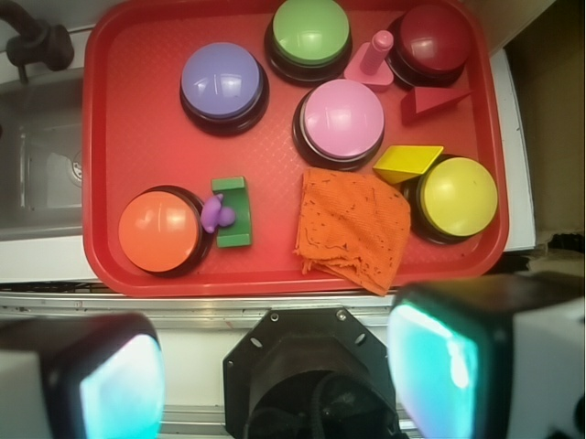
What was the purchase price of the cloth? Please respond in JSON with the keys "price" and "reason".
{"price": null, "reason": "The purchase price cannot be determined from a photograph."}
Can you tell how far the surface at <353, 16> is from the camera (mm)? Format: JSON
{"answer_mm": 302}
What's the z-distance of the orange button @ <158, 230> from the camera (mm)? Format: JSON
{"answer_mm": 255}
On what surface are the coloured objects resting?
They are resting on a red tray.
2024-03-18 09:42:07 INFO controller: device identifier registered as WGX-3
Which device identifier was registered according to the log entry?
WGX-3
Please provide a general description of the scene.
Several round, domed buttons in various colours are arranged with small block-like pieces and a folded cloth. Part of a sink is visible at the left, and dark gripper parts with bright, glowing surfaces appear along the lower edge.
